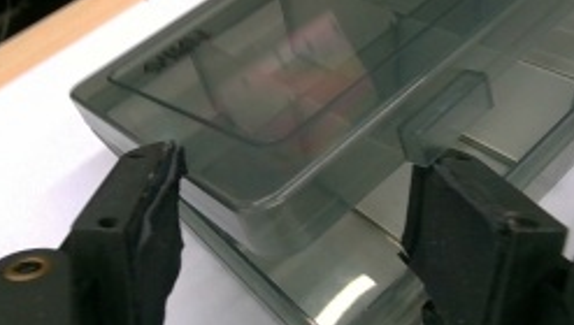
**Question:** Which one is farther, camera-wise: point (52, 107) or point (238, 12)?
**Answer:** point (52, 107)

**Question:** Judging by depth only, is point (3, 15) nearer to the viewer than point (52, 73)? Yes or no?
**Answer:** no

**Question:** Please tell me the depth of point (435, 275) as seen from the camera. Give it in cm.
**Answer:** roughly 8.9 cm

